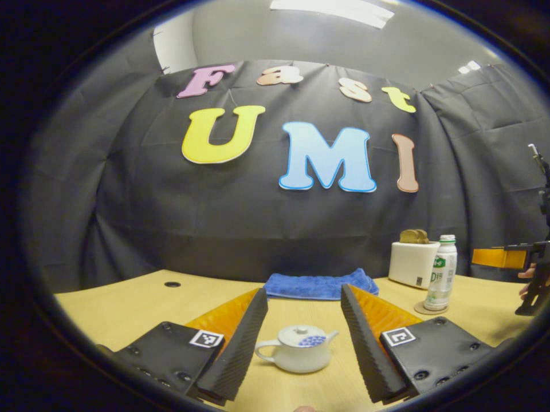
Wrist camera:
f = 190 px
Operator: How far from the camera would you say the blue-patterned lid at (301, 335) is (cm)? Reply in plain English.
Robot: Measured from the camera, the blue-patterned lid at (301, 335) is 18.7 cm away.
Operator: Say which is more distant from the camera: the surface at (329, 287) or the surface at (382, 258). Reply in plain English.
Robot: Given the surface at (329, 287) and the surface at (382, 258), the farther one from the lens is the surface at (382, 258).
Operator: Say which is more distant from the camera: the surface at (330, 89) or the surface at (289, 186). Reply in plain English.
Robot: Between the surface at (330, 89) and the surface at (289, 186), the one lying at greater depth is the surface at (330, 89).
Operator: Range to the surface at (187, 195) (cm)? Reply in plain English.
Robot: The distance from the camera to the surface at (187, 195) is 66.0 cm.
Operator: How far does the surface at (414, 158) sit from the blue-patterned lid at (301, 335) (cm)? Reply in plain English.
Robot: The real-world distance between the blue-patterned lid at (301, 335) and the surface at (414, 158) is approximately 97.8 cm.
